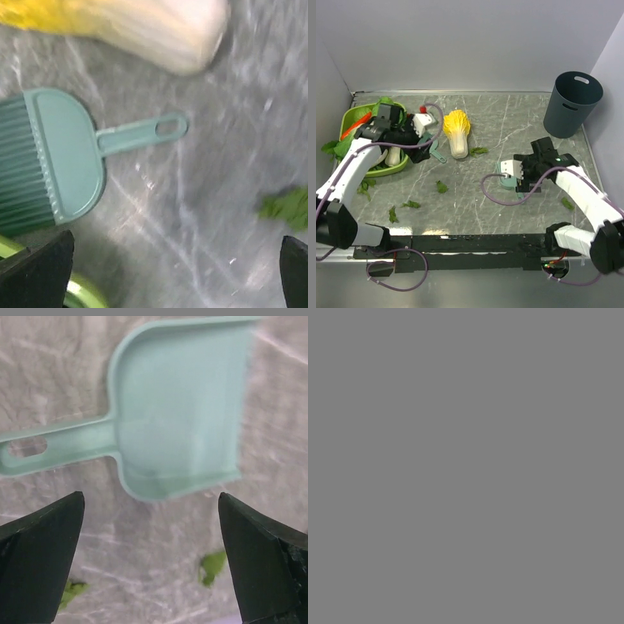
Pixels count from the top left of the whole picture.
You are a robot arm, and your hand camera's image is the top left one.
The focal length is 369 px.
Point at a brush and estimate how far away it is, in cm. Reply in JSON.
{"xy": [42, 166], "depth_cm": 32.5}
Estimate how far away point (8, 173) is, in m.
0.33
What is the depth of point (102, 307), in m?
0.26
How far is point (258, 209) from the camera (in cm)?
33.0
